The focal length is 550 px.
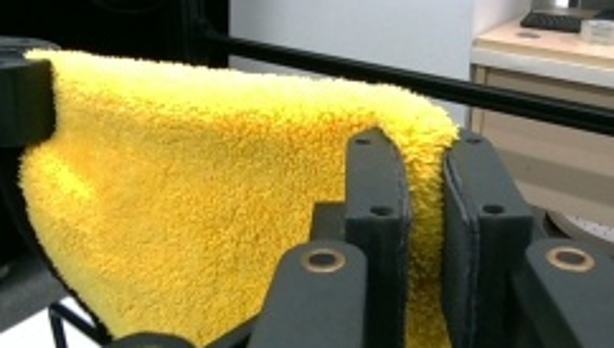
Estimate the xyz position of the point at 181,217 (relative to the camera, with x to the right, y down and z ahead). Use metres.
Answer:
(-0.035, 0.012, 0.165)

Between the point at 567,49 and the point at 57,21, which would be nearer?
the point at 567,49

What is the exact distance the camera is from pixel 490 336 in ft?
0.261

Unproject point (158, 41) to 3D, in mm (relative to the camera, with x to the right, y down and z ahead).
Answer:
(-430, -390, 1652)

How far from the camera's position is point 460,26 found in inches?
51.41

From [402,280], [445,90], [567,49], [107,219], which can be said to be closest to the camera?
[402,280]

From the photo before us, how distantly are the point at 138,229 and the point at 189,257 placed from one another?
0.061ft

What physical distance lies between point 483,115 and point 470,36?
220 millimetres

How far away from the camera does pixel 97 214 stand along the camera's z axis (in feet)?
0.586

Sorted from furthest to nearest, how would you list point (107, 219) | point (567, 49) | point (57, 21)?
point (57, 21) > point (567, 49) > point (107, 219)

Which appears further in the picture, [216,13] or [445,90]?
[216,13]

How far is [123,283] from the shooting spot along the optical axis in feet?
0.604

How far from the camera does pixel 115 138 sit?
0.166 metres

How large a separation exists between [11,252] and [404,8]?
4.429ft

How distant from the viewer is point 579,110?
0.904 m

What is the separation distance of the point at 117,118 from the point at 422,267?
10.4 cm

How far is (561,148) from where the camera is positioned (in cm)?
130.2

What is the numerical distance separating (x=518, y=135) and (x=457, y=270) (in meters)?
1.387

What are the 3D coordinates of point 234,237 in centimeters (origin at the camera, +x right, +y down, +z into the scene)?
(-1.9, 1.7, 15.6)

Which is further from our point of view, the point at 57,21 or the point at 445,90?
the point at 57,21

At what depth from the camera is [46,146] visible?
6.94 inches

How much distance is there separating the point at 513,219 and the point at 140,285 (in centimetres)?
13.6

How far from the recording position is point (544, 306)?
0.063 m
